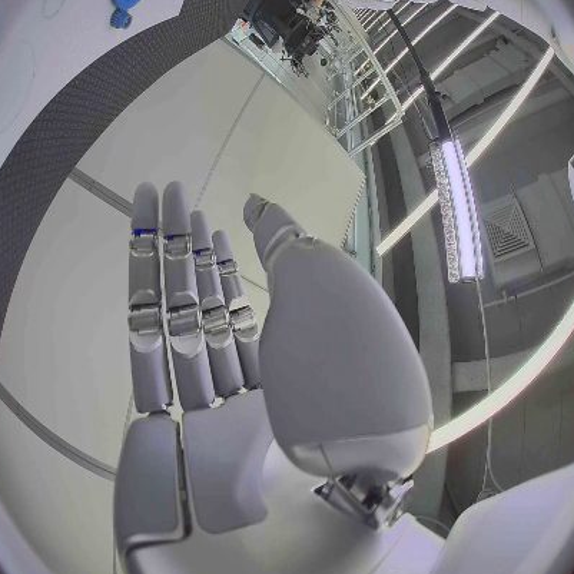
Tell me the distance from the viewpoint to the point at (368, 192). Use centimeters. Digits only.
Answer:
266.4
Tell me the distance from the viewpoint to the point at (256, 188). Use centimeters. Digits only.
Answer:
108.0
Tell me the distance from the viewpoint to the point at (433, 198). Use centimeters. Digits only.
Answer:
136.6
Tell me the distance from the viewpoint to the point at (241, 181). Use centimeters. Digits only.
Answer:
104.0
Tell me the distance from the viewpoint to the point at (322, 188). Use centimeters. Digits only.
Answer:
128.0
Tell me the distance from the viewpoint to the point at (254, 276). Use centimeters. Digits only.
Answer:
117.7
